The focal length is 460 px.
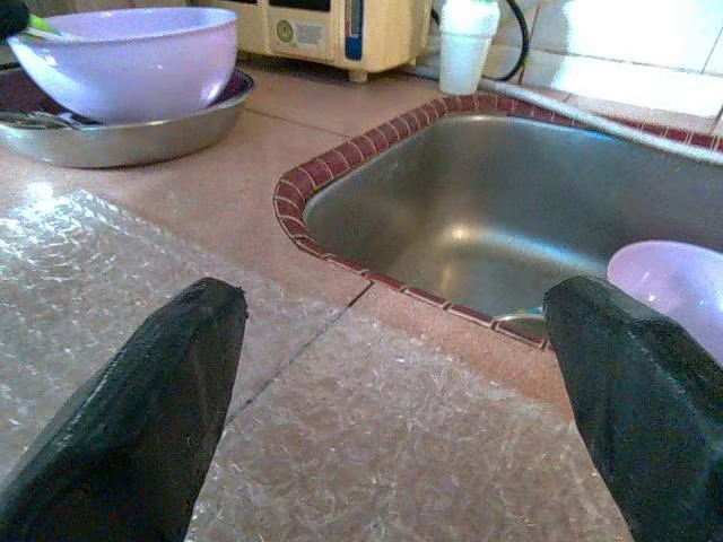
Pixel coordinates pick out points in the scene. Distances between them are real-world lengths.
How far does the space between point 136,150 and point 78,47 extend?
0.061 metres

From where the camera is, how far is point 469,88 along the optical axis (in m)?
0.454

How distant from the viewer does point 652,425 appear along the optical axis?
6.7 centimetres

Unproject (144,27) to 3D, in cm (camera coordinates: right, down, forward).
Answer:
(-17.3, -19.0, 35.9)

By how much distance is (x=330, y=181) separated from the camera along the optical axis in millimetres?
304

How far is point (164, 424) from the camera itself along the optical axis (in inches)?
2.44

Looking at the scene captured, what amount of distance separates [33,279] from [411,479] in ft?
0.570

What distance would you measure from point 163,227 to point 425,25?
0.412 m

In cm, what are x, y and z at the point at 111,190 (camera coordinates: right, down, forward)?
(-14.3, -4.3, 25.8)

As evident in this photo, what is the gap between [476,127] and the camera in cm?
45.3

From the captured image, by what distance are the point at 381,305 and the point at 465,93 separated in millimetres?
345

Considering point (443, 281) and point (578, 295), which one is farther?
point (443, 281)

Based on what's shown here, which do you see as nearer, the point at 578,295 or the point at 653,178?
the point at 578,295

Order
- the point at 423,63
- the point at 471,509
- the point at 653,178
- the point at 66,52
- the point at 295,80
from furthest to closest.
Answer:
the point at 423,63 → the point at 295,80 → the point at 653,178 → the point at 66,52 → the point at 471,509

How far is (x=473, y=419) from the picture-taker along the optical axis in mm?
141

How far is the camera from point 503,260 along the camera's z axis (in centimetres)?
48.1

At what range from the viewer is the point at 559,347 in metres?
0.096

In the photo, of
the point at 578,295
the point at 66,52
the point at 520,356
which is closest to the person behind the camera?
the point at 578,295

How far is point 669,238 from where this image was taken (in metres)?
0.421

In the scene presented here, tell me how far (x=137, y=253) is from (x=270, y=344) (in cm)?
8.9

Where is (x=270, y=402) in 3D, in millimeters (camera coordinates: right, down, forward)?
(-29, 43, 143)

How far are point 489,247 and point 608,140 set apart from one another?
150 millimetres
